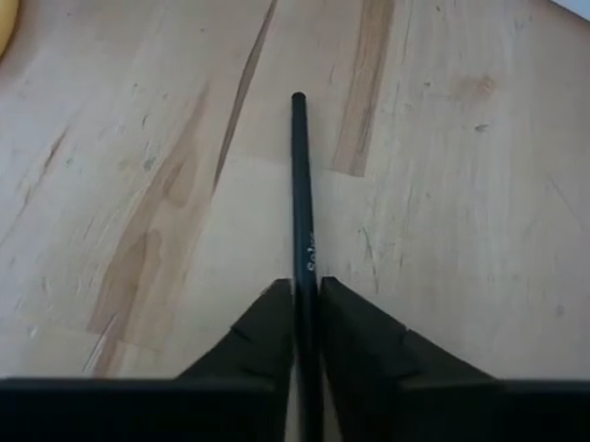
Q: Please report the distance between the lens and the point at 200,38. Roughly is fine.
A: 5 in
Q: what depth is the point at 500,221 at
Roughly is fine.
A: 4 in
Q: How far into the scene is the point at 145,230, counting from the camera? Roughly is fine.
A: 4 in
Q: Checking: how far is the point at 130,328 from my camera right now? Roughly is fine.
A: 4 in
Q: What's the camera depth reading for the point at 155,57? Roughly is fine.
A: 5 in
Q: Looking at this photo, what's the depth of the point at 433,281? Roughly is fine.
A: 4 in
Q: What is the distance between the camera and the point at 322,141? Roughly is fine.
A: 5 in
